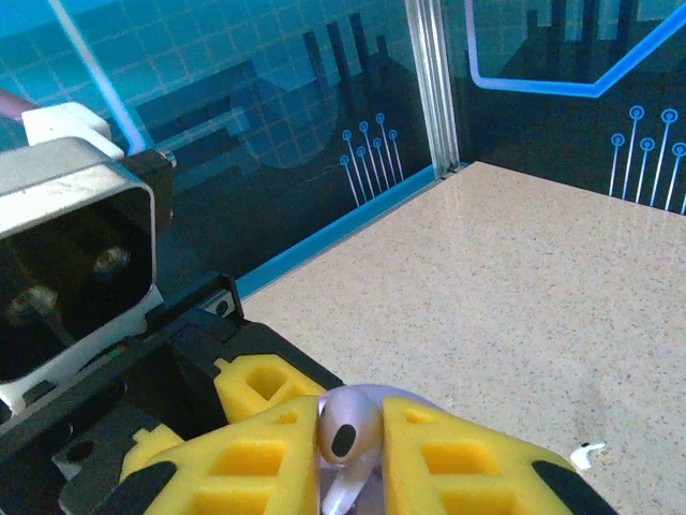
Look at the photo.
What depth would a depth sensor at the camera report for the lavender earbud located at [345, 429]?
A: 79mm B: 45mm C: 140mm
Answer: A
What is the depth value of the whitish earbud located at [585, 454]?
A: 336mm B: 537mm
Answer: A
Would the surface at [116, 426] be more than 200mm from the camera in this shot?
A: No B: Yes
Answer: A
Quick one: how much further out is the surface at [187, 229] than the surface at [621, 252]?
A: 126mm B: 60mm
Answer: A
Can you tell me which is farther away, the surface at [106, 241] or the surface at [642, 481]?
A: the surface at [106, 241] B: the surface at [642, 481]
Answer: B
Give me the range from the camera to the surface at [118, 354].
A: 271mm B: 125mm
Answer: B
